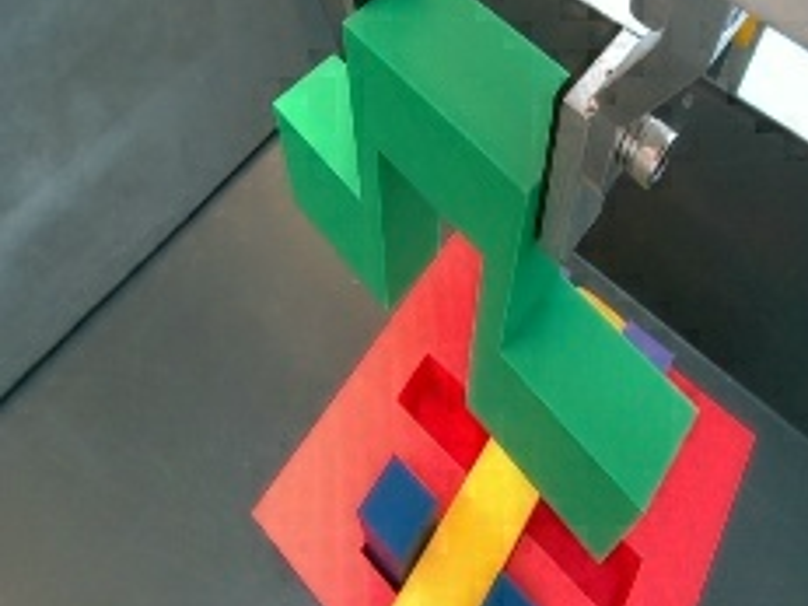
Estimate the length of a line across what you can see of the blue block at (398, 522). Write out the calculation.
Physical size ~ 3.6 cm
Endpoints: (364, 500), (425, 541)
Size in the image = sqrt((425 - 364)**2 + (541 - 500)**2) = 73 px
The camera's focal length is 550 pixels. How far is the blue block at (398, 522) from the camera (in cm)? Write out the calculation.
Depth = focal length * physical size / size in the image = 550 * 3.6 / 73 = 27.1 cm
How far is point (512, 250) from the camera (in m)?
0.136
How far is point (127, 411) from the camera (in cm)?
41.4
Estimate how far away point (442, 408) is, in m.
0.406
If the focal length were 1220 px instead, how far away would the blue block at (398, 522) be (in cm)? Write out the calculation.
Depth = focal length * physical size / size in the image = 1220 * 3.6 / 73 = 60.2 cm
